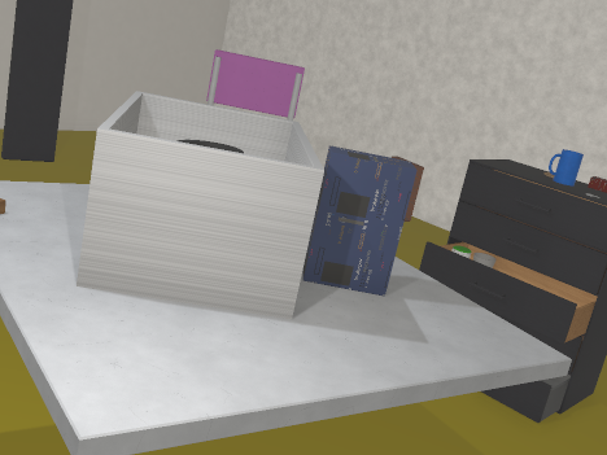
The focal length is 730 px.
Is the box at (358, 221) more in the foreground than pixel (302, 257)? no
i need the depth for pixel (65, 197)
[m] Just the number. 1.36
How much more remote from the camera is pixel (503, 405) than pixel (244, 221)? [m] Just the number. 1.44
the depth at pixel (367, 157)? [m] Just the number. 1.16
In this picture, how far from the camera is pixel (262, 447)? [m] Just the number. 1.91
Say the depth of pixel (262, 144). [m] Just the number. 1.35
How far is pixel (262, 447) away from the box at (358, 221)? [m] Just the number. 0.96
